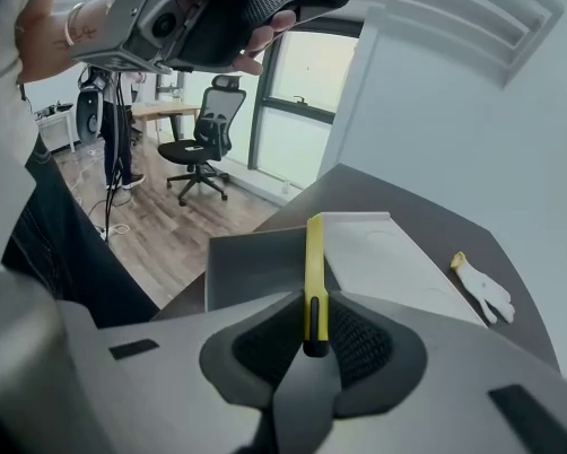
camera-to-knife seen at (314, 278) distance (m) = 0.12
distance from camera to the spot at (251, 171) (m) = 2.22
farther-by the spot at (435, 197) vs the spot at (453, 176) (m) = 0.15
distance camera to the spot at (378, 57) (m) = 0.74
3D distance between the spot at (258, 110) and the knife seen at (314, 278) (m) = 2.16
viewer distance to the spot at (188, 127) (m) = 2.46
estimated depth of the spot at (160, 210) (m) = 1.49
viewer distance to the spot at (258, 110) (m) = 1.74
